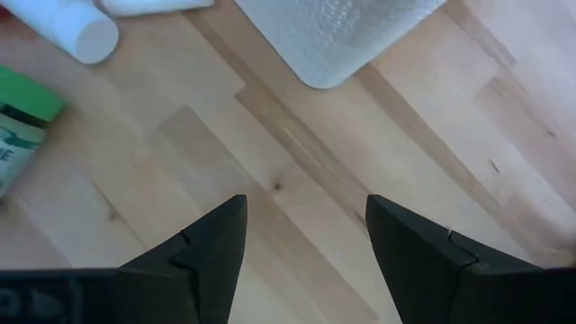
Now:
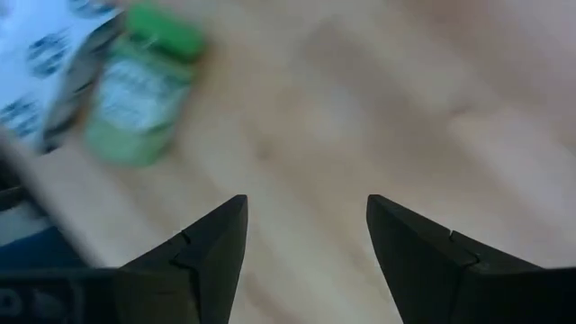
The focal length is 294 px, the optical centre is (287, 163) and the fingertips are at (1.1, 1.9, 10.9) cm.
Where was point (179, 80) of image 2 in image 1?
[28, 140]
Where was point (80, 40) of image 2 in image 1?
out of view
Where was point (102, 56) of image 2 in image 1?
out of view
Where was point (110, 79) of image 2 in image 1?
out of view
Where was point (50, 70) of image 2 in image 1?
out of view
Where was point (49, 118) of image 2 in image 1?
out of view
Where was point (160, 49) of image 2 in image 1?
[15, 110]
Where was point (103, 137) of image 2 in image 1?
out of view
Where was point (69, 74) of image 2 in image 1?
out of view
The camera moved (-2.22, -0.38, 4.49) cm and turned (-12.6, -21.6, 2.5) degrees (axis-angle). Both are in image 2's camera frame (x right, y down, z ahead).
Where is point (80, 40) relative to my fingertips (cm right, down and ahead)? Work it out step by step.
Match in image 1: out of view, so can't triangulate
Depth by eye ≈ 17.7 cm
Right of the camera ≈ -12.6 cm
Down from the camera ≈ -7.5 cm
From the fingertips = (right, down, depth) − fingertips = (-12.6, -7.5, 17.7) − (1.1, 1.9, 10.9) = (-13.7, -9.4, 6.8) cm
Between the fingers? no
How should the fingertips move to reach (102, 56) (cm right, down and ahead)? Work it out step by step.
Match in image 1: out of view, so can't triangulate
Depth by eye ≈ 20.3 cm
Right of the camera ≈ -12.9 cm
Down from the camera ≈ -7.5 cm
From the fingertips = (right, down, depth) − fingertips = (-12.9, -7.5, 20.3) − (1.1, 1.9, 10.9) = (-14.0, -9.4, 9.4) cm
Between the fingers? no
